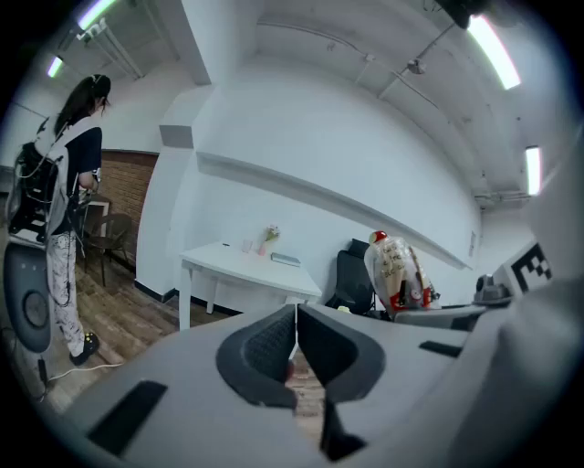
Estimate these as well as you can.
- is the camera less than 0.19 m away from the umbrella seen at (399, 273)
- yes
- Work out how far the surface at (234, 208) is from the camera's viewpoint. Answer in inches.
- Roughly 47.9 in from the viewpoint.
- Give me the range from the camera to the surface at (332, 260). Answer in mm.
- I'd estimate 1346 mm.
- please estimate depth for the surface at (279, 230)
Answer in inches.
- Close to 45.8 in.
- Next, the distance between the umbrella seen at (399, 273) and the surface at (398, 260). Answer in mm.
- Straight line: 15 mm.
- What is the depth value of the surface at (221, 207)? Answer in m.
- Around 1.203 m.
